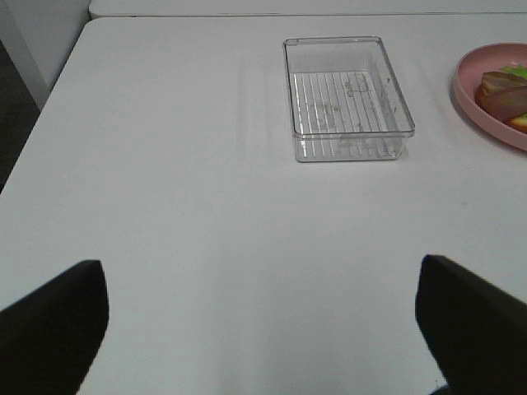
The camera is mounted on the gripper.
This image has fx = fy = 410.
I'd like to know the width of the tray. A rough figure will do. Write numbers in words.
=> Fourteen centimetres
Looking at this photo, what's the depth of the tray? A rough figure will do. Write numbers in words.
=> Forty-nine centimetres
